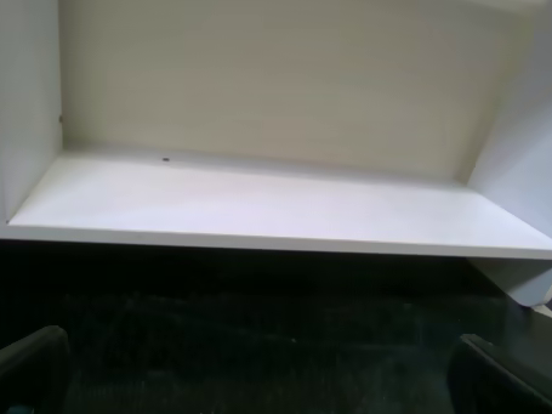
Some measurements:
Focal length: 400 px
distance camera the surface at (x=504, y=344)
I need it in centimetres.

About 40.7 cm

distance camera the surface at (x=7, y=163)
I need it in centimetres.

About 27.9 cm

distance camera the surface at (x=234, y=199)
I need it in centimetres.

About 39.1 cm

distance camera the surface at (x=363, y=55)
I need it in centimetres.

About 49.4 cm

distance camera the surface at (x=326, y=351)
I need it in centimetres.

About 34.9 cm

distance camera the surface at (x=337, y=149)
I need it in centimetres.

About 54.5 cm

